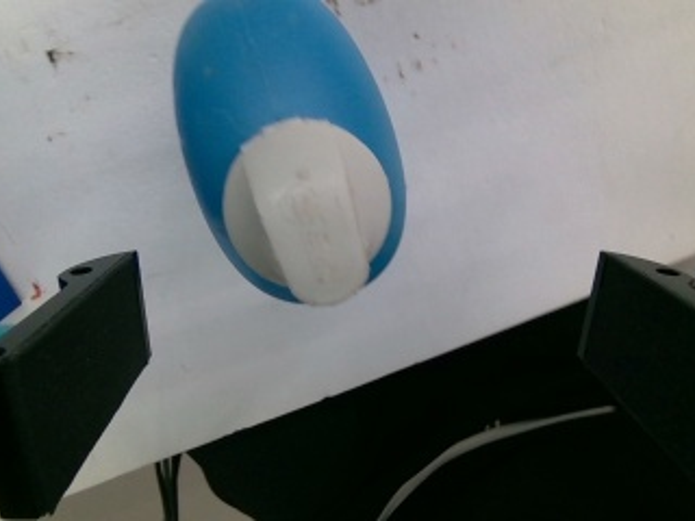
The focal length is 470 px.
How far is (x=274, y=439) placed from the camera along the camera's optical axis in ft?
1.187

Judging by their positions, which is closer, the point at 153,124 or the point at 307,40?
the point at 307,40

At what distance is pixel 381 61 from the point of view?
0.853ft

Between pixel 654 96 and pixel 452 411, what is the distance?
0.852 feet

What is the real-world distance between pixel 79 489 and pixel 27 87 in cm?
27.0

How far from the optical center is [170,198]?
0.268m

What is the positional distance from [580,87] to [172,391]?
317 millimetres

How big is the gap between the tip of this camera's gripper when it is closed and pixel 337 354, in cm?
21.1

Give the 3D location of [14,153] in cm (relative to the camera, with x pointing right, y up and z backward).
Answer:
(-18.3, 5.9, -24.6)

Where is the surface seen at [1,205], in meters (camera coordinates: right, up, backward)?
(-0.196, 0.031, -0.254)

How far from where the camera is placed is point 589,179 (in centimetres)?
30.1

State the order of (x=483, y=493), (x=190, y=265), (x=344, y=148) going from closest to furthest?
(x=344, y=148), (x=190, y=265), (x=483, y=493)

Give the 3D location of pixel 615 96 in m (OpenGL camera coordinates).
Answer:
(0.158, 0.097, -0.286)

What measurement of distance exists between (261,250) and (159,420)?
0.909 feet

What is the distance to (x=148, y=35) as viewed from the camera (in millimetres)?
239

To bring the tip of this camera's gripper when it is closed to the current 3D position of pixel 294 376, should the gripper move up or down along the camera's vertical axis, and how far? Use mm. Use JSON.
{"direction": "down", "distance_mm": 71}

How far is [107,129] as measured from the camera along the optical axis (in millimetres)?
250

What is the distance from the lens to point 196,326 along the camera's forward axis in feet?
0.971

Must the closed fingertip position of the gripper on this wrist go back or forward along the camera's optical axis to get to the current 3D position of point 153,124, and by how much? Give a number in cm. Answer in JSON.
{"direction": "forward", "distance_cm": 13.9}

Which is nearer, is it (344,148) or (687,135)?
(344,148)

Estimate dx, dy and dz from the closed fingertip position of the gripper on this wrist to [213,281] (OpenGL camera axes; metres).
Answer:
(-0.086, -0.005, -0.174)

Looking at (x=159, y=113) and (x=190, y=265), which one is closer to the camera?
(x=159, y=113)

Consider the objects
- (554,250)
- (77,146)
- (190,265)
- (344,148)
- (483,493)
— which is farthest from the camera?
(483,493)

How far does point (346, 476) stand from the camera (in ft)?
1.265

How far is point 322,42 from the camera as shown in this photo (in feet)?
0.342

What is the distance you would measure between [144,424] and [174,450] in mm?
30

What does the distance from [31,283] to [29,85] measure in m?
0.113
